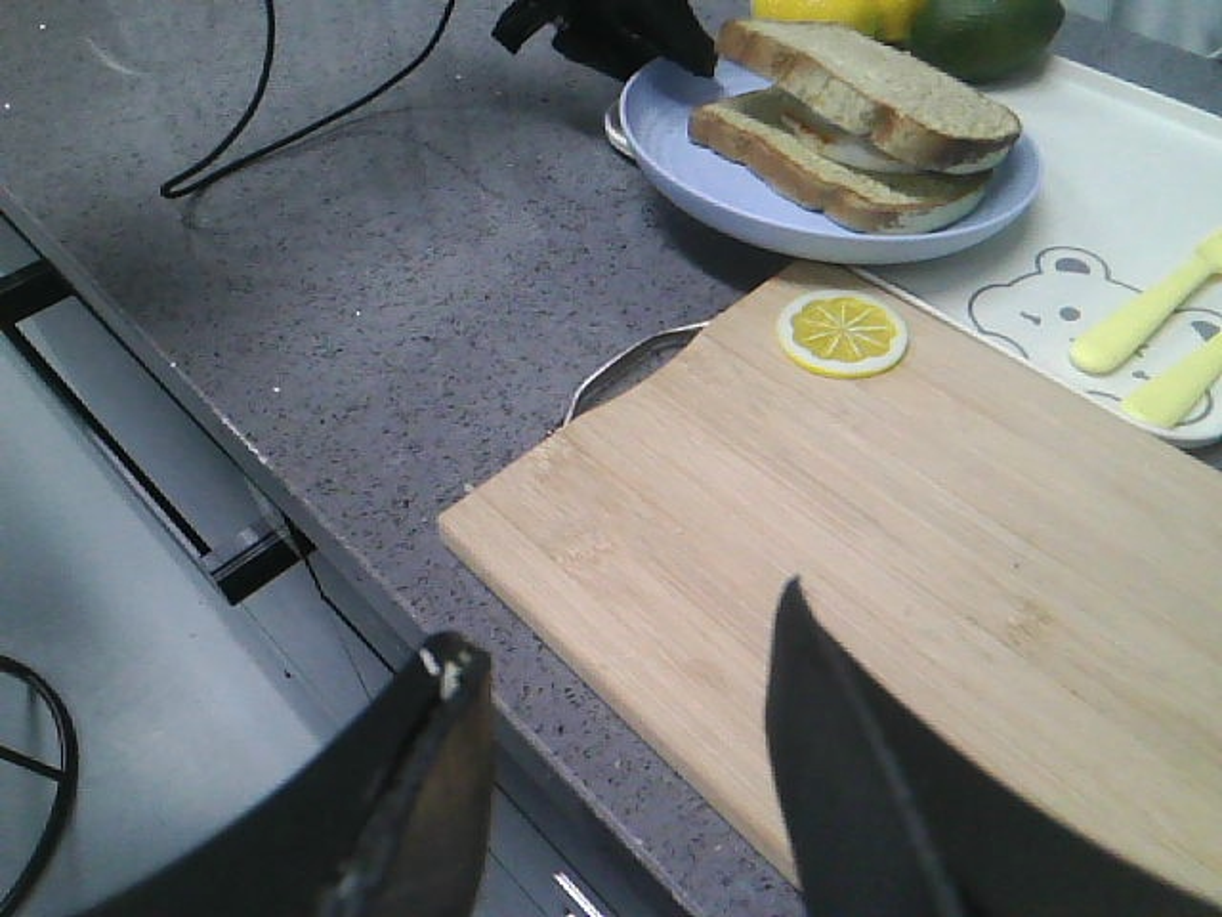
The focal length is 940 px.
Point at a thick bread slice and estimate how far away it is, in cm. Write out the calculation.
Pixel: (739, 128)
Edge pixels: (695, 110), (956, 217)
Size in pixels = sqrt((956 - 695)**2 + (217 - 110)**2) = 282 px
Actual size ~ 15.3 cm
Distance from the camera = focal length * actual size / size in pixels = 940 * 15.3 / 282 = 51.0 cm
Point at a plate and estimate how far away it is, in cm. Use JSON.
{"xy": [676, 163], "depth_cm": 51.1}
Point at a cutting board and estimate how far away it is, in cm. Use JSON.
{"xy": [1003, 545], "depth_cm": 35.4}
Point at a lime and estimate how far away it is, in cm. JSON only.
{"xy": [982, 39], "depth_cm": 56.8}
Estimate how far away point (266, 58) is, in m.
0.643
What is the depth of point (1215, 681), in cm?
31.6
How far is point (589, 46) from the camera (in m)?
0.547
